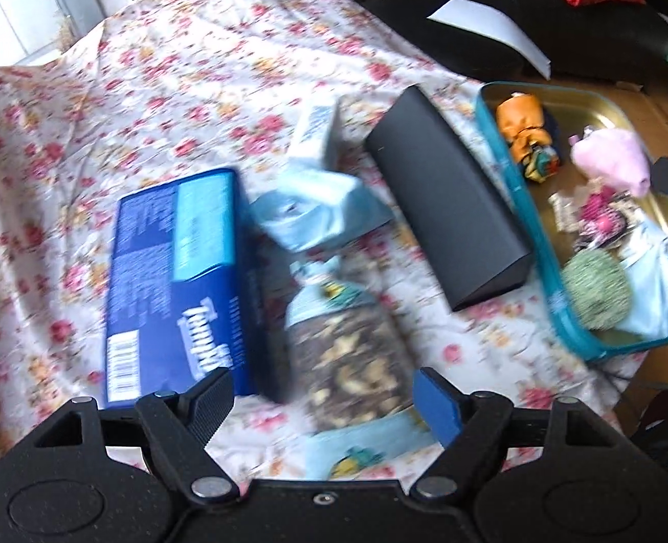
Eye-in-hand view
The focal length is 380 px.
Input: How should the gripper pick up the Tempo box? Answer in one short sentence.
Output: Grip it gently by its two opposite sides so the cardboard isn't crushed.
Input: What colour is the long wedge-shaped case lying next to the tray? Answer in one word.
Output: Black
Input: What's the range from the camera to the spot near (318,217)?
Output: Approx. 22.5 centimetres.
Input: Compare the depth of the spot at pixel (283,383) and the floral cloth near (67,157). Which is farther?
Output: The floral cloth near (67,157).
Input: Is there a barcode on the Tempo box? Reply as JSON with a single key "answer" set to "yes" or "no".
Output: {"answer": "yes"}
